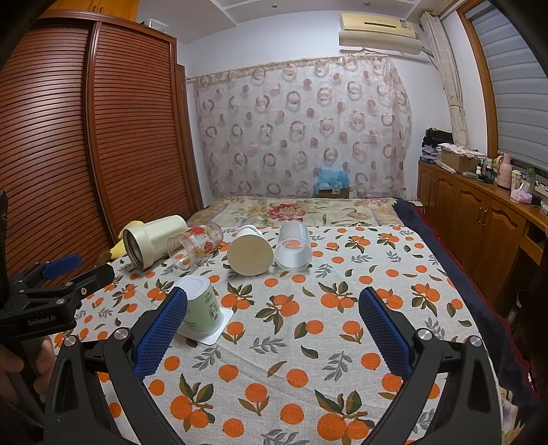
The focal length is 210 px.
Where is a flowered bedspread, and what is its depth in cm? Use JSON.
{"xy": [238, 211], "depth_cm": 142.5}
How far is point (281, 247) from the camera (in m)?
0.320
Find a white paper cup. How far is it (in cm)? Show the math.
Location: (250, 255)
Endpoints: (231, 266), (266, 239)
Apparent size = √((266 − 231)² + (266 − 239)²) = 44 px
True size ≈ 7.0 cm
Depth = focal length × true size ÷ apparent size = 210 × 7.0 ÷ 44 = 33.4 cm
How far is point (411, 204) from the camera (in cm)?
123.8
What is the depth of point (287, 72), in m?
1.724
